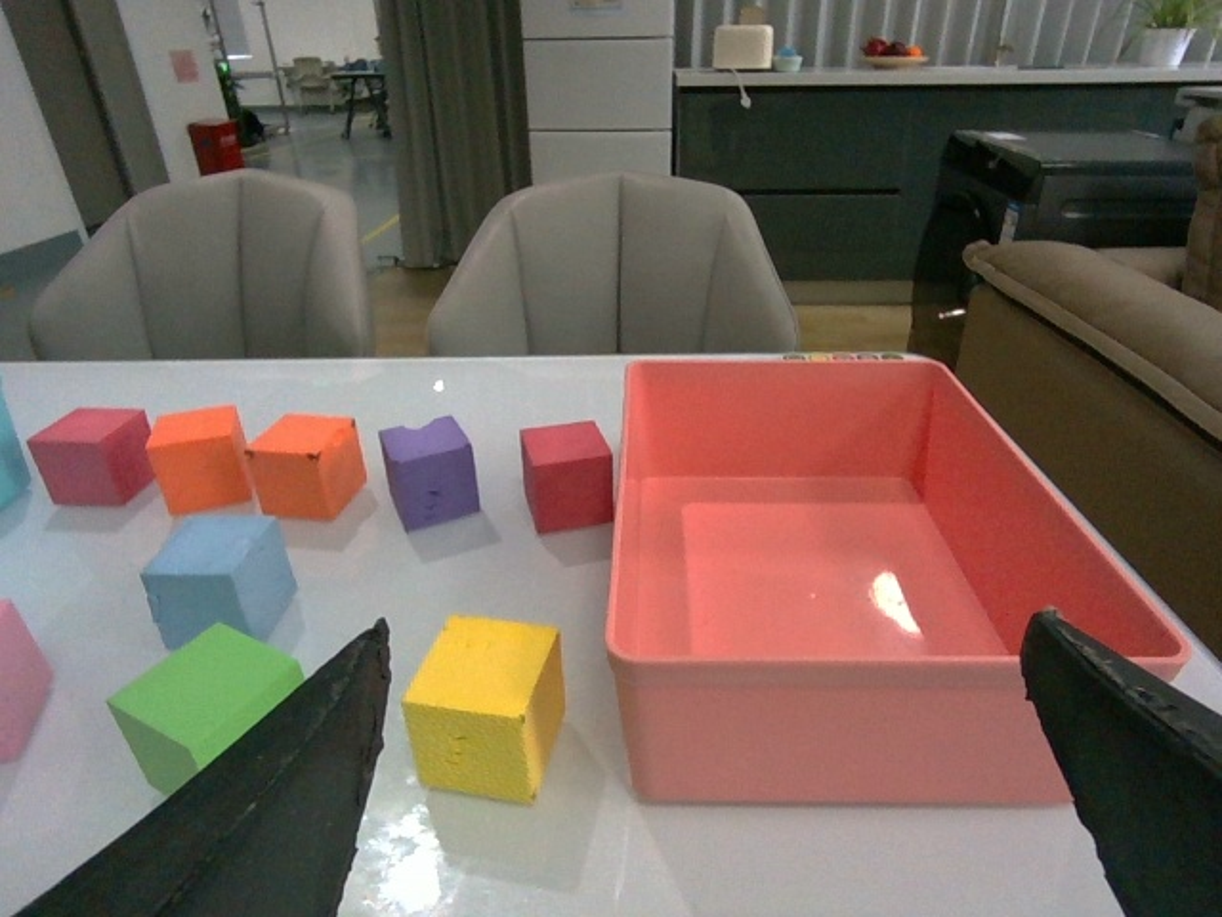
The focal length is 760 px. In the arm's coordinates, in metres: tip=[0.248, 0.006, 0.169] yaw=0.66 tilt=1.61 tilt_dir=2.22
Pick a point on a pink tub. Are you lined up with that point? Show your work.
Pink tub: at (841, 736)
Spot straight below the gripper: below the image
Gap right in the image ≈ 0.089 m
Gap up in the image ≈ 0.165 m
Image right, in the arm's axes = (cos(yaw), sin(yaw)) = (cos(0.66), sin(0.66)) = (0.790, 0.613)
Image up, in the arm's axes = (-sin(yaw), cos(yaw)) = (-0.613, 0.790)
Move = gap right · image right + gap up · image up = 0.089 · (0.790, 0.613) + 0.165 · (-0.613, 0.790) = (-0.031, 0.185) m
Target = tip + move = (0.248, 0.006) + (-0.031, 0.185) = (0.217, 0.191) m
Length of the move = √((-0.031)² + 0.185²) = 0.188 m
Lined up (within 0.02 m)? 0.188 ≥ 0.02, so no
